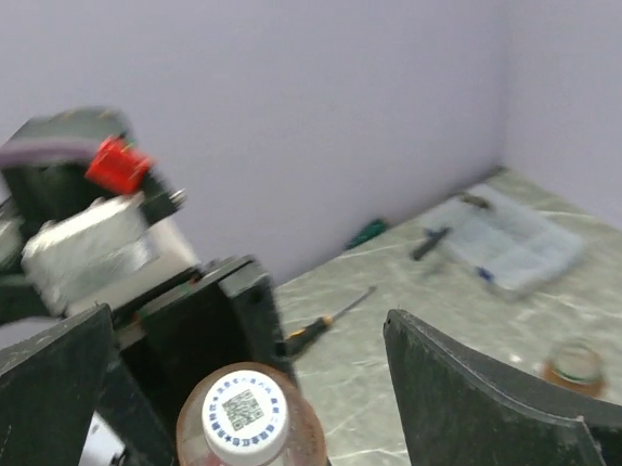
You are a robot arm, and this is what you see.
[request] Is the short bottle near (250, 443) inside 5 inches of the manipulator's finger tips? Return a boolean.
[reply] true
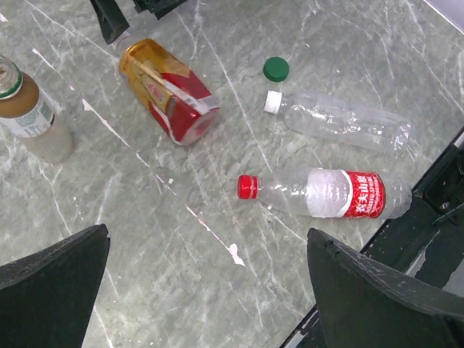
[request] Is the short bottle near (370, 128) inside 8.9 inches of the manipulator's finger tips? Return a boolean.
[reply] false
